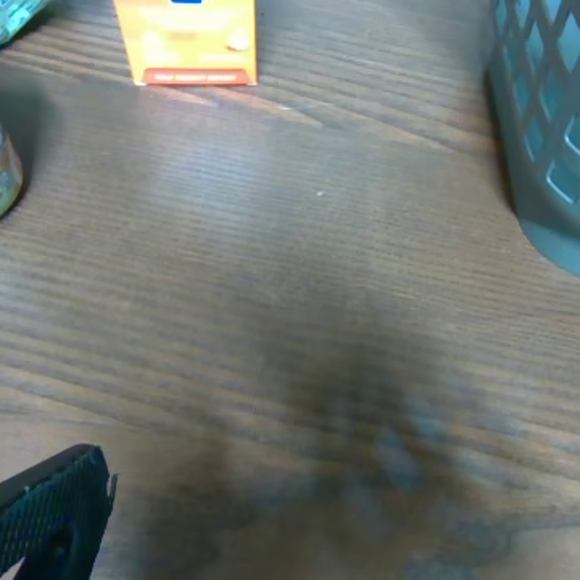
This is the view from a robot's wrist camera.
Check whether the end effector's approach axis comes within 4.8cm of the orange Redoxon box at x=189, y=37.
No.
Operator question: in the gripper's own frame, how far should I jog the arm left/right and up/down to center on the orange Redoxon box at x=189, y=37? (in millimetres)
left by 89 / up by 71
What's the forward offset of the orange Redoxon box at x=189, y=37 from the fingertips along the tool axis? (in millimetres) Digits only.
230
